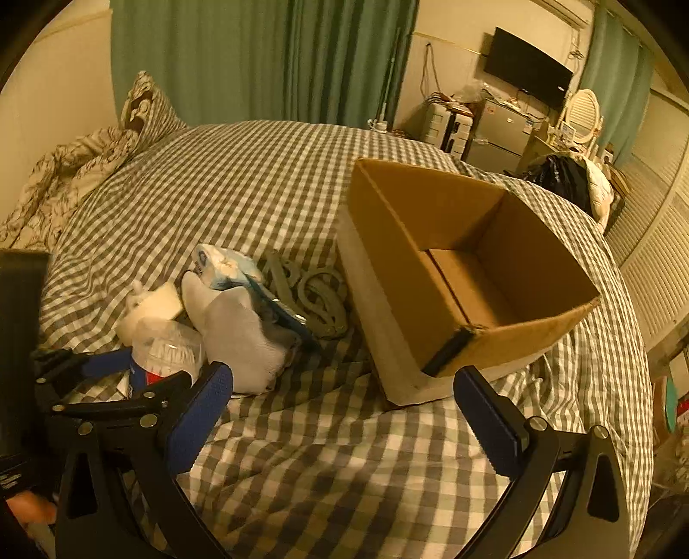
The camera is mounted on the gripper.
The surface at (278, 86) appears at a camera distance of 1.52 m.
Along the camera's viewing axis, the surface at (407, 81) is 1.46 m out.
By my estimate, the surface at (513, 102) is 1.29 m from the camera.
Along the depth axis, the surface at (342, 267) lies beyond the surface at (485, 446) by 0.18 m.
